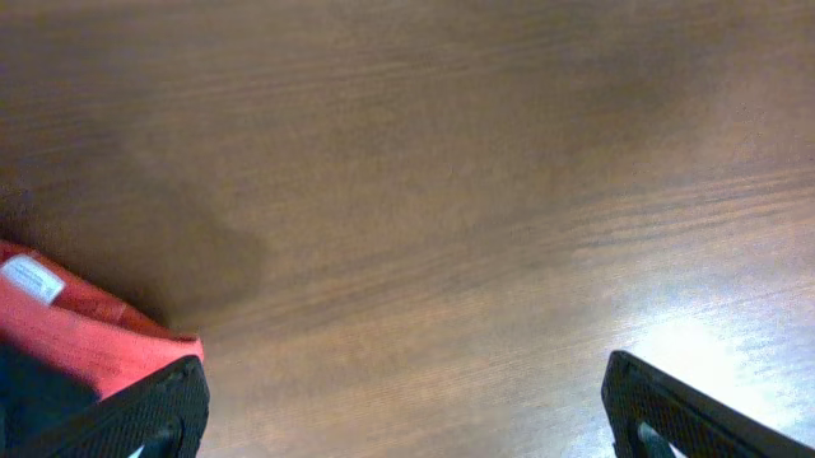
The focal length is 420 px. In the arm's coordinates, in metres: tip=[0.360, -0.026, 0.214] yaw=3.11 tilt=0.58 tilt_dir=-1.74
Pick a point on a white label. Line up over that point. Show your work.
White label: pixel (23, 271)
Where the gripper would land: (380, 309)
Gap right in the picture ≈ -0.200 m
Gap up in the picture ≈ 0.025 m
Picture right, in the arm's axes = (cos(yaw), sin(yaw)) = (cos(3.11), sin(3.11)) = (-1.000, 0.032)
Picture up, in the arm's axes = (-sin(yaw), cos(yaw)) = (-0.032, -1.000)
Move = gap right * picture right + gap up * picture up = -0.200 * (-1.000, 0.032) + 0.025 * (-0.032, -1.000) = (0.199, -0.031) m
New position = tip + move = (0.360, -0.026) + (0.199, -0.031) = (0.559, -0.057) m
Distance to move = sqrt(0.199^2 + (-0.031)^2) = 0.201 m
Lined up before moving (within 0.02 m)? 0.201 >= 0.02, so no
